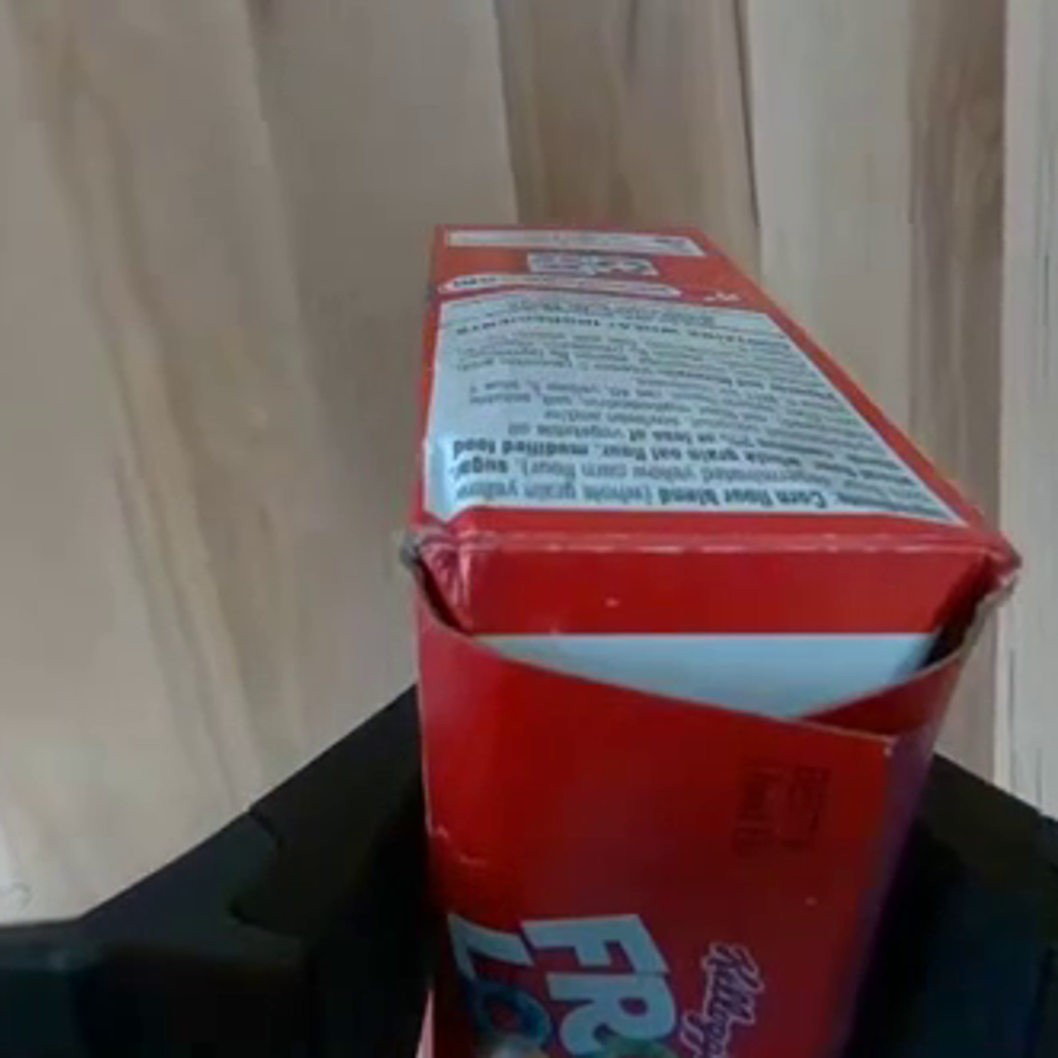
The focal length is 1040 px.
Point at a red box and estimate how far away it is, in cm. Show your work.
Position in the image: (711, 570)
Edges: (420, 672), (957, 672)
Apparent span = 957 - 420 = 537 px
True span: about 3.4 cm
Depth = focal length * true span / apparent span = 1040 * 3.4 / 537 = 6.6 cm
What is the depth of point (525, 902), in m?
0.071
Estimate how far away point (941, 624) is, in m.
0.063
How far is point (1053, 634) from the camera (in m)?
0.212
